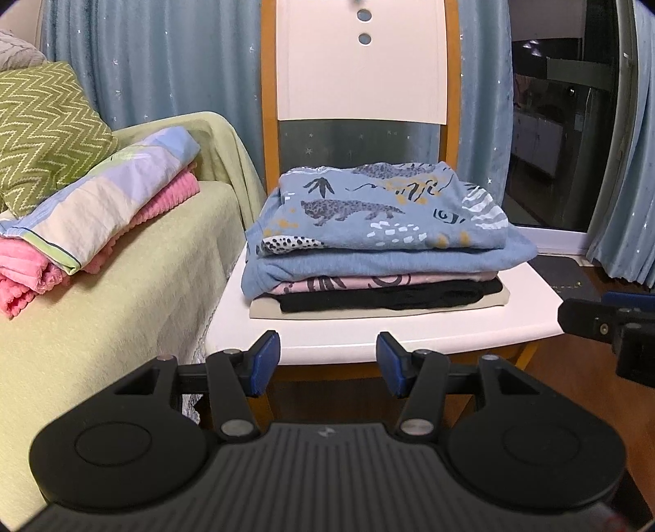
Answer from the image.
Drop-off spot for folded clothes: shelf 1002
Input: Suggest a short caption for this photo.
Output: Folded laundry beside a sofa
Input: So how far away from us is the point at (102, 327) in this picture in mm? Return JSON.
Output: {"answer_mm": 286}
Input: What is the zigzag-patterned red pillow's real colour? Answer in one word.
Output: Green
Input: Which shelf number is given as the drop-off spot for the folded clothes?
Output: The folded clothes should go to shelf 1002.
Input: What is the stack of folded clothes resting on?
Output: The stack of folded clothes is on the seat of a chair.
